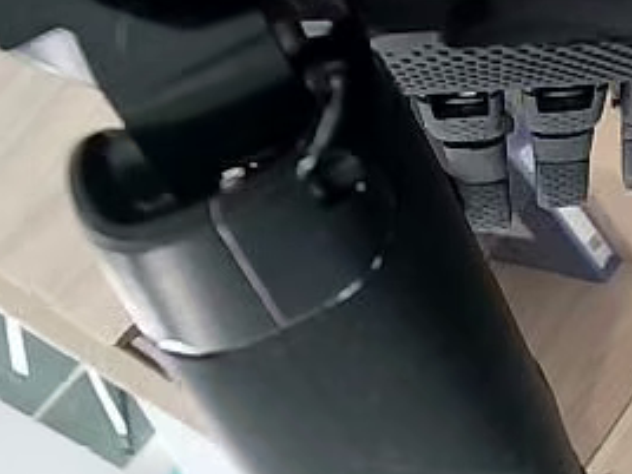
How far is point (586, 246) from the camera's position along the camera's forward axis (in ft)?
2.23

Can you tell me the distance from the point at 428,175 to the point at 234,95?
1.7 centimetres

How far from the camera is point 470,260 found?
65mm

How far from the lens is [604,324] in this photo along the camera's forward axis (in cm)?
66.3

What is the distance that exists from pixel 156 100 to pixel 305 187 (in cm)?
1.3

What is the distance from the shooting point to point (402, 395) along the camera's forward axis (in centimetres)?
6.1

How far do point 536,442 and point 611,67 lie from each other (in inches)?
1.80

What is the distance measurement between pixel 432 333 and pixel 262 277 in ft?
0.05

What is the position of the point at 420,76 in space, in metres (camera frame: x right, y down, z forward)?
(0.013, -0.019, 0.085)

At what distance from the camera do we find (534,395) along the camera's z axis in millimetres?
67

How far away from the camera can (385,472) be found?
2.51 inches

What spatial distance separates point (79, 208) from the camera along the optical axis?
0.06 metres

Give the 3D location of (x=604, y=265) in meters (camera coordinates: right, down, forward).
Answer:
(0.296, 0.027, 0.692)

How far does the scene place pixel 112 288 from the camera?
38.5 centimetres

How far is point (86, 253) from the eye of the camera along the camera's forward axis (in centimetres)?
38.0

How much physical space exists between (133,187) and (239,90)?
1.2 centimetres

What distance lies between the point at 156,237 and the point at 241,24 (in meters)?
0.02

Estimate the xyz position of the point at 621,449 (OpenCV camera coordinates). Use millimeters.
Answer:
(259, 182, 560)
